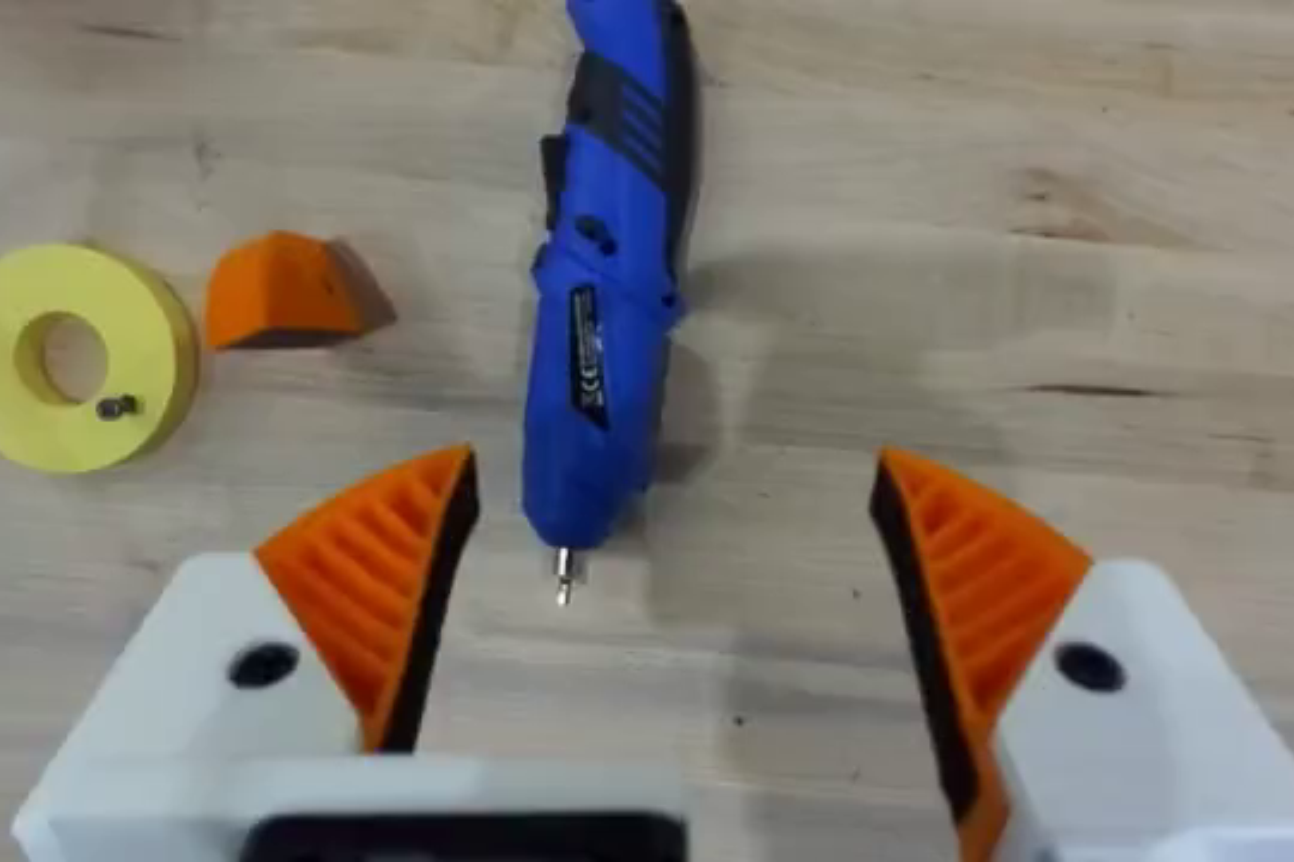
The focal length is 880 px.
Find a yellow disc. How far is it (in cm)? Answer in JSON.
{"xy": [44, 283], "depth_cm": 33.7}
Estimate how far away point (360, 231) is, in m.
0.351
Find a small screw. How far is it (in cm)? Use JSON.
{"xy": [118, 405], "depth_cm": 33.3}
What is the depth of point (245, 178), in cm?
34.9
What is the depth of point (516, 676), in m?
0.368
